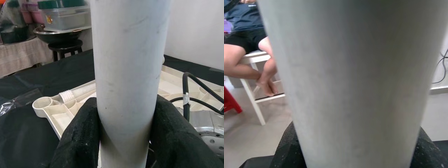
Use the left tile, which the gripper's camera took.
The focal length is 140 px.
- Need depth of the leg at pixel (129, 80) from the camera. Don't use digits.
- Six centimetres
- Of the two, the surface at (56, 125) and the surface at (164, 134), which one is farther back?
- The surface at (56, 125)
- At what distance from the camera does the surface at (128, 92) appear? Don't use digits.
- Six centimetres
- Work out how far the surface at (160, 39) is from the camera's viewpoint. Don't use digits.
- Six centimetres
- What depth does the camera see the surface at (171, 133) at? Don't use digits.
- Six centimetres
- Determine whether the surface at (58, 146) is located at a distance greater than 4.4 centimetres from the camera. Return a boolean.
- True
